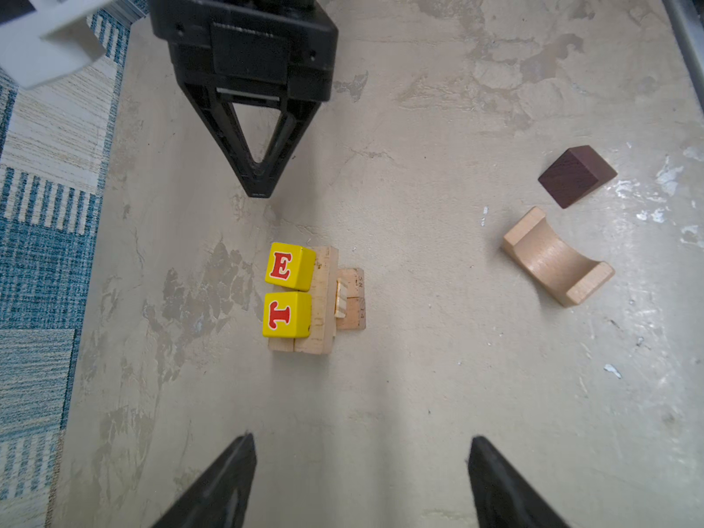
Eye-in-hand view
Input: Cropping in from just one edge, from which edge, bottom or top, would the red letter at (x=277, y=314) survive longer than the dark brown cube at (x=579, y=173)?
Output: Top.
Input: To find the dark brown cube at (x=579, y=173) in a copy of this photo flipped top-to-bottom, should you look on the right or left?
Output: Right.
Input: A tight bounding box around the red letter must grow to also include the dark brown cube at (x=579, y=173). Which side edge has to be pushed outward, the left or right one?
Output: Right.
